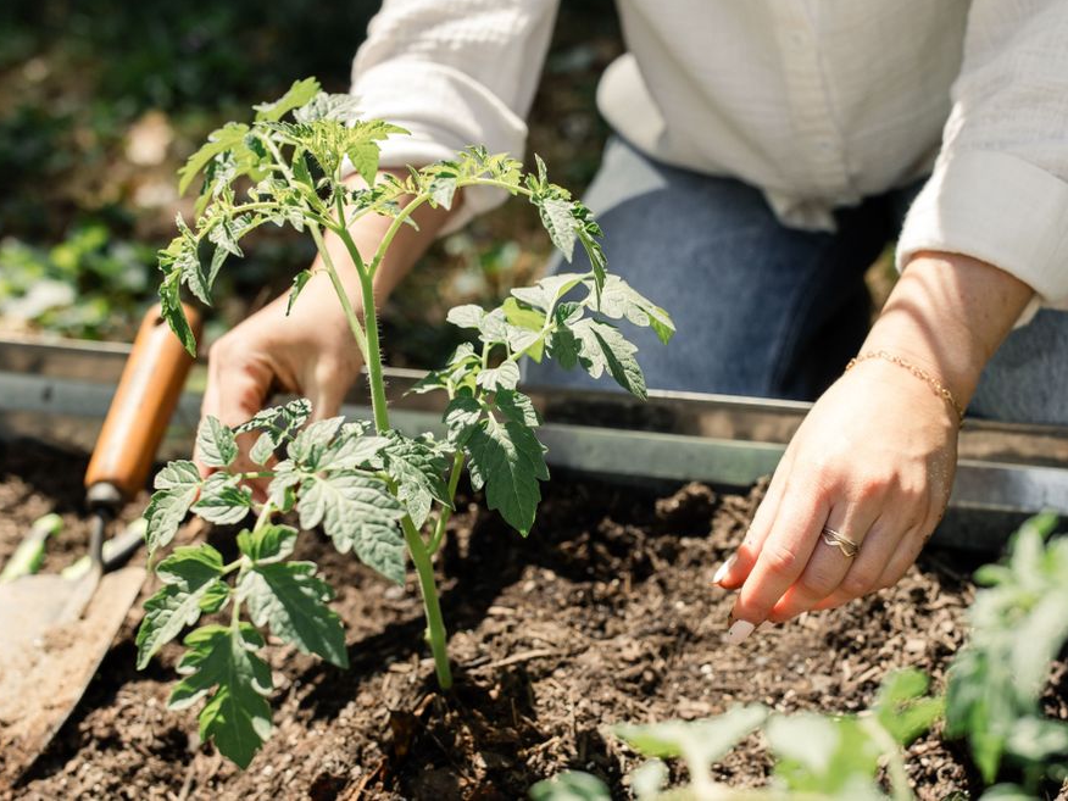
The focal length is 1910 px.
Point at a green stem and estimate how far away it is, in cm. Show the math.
Pixel: (383, 427)
Edges: (344, 231), (446, 687)
Apparent span = √((446 − 344)² + (687 − 231)²) = 467 px
Real span ≈ 21.4 cm
Depth = focal length × real span / apparent span = 1910 × 21.4 / 467 = 87.5 cm
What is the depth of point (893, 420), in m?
0.856
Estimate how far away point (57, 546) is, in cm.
111.7
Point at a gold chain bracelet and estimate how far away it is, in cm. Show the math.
Pixel: (919, 374)
Edges: (865, 351), (963, 409)
Apparent span = √((963 − 865)² + (409 − 351)²) = 114 px
Real span ≈ 5.3 cm
Depth = focal length × real span / apparent span = 1910 × 5.3 / 114 = 88.8 cm
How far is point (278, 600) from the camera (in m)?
0.744
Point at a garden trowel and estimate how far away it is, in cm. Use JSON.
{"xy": [77, 600], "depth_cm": 103.7}
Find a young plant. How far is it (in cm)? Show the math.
Pixel: (354, 454)
Edges: (216, 744), (472, 148)
Apparent span = √((472 − 216)² + (744 − 148)²) = 649 px
Real span ≈ 27.2 cm
Depth = focal length × real span / apparent span = 1910 × 27.2 / 649 = 80.0 cm
